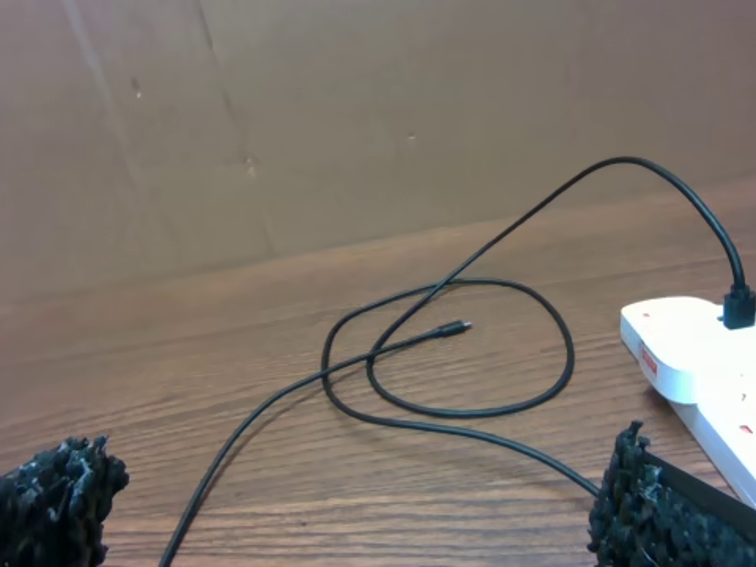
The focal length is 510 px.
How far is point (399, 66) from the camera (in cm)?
54.1
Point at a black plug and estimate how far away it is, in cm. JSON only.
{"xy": [739, 300], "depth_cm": 26.8}
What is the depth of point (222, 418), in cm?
39.1
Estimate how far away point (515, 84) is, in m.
0.540
